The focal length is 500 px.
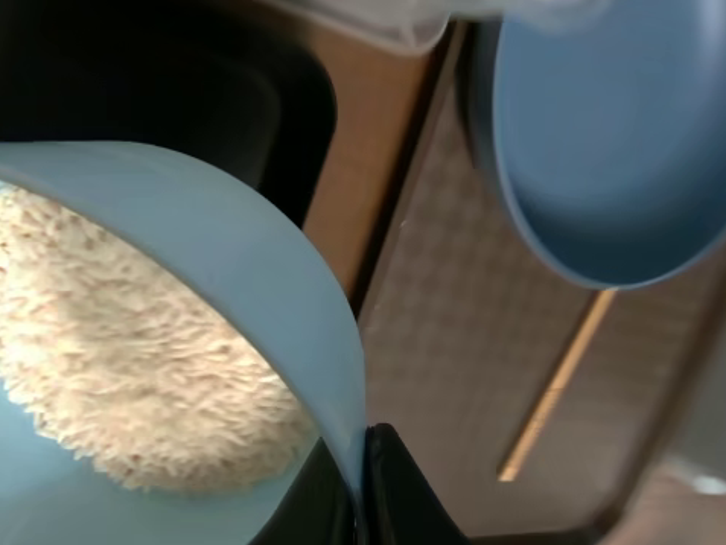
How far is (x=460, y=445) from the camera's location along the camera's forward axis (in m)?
0.317

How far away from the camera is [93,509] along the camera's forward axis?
0.439 feet

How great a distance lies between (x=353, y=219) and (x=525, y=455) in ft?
0.728

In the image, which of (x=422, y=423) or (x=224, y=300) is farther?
(x=422, y=423)

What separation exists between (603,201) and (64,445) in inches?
11.35

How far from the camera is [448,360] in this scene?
0.290 meters

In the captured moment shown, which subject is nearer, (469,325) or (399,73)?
(399,73)

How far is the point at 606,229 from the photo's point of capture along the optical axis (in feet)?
0.942

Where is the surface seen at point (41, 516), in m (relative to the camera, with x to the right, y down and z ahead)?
(-0.085, 0.065, 0.128)

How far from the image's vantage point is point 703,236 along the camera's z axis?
27.4 cm

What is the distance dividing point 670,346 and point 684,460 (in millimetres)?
112

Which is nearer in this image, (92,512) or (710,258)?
(92,512)

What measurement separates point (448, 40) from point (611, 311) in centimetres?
21.4

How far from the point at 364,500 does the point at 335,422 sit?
0.012 m

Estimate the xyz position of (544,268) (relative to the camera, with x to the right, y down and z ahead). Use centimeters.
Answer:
(10.8, -0.2, 29.8)

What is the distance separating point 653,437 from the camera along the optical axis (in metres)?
0.404

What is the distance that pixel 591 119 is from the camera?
276 millimetres

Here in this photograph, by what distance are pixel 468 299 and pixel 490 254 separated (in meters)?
0.028

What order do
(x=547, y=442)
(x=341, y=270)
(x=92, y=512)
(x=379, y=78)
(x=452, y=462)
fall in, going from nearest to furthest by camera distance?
1. (x=92, y=512)
2. (x=379, y=78)
3. (x=341, y=270)
4. (x=452, y=462)
5. (x=547, y=442)

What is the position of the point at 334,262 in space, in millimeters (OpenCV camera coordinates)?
(-14, -5, 242)

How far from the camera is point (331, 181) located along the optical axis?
9.02 inches

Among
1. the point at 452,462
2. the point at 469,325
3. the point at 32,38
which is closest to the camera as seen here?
the point at 32,38

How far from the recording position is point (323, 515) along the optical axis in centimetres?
6.0
